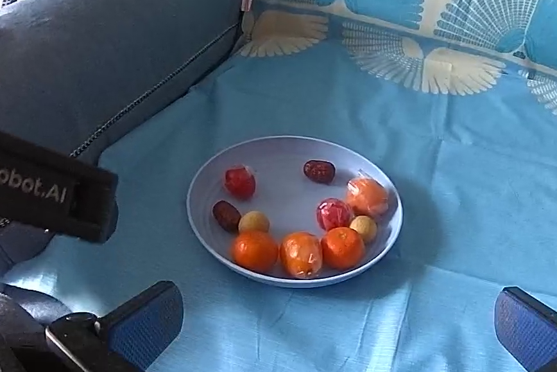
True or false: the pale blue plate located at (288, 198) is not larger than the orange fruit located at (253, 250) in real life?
False

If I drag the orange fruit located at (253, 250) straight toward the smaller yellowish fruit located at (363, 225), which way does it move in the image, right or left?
Right

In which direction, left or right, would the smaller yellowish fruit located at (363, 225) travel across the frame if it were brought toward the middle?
Left

